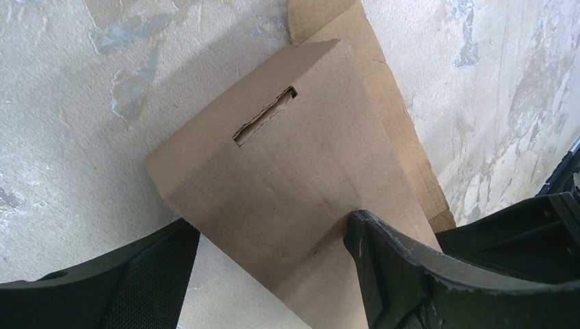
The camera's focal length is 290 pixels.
Seen from the camera, the spot at pixel (449, 96) lies at a depth of 9.4 inches.
Seen from the camera, the spot at pixel (397, 86) lies at a depth of 8.1 inches.
Seen from the camera, the spot at pixel (260, 148) lies at a depth of 4.3 inches.
Seen from the camera, the spot at pixel (313, 216) lies at a depth of 5.1 inches.
Seen from the camera, the spot at pixel (467, 152) lies at a depth of 10.7 inches.
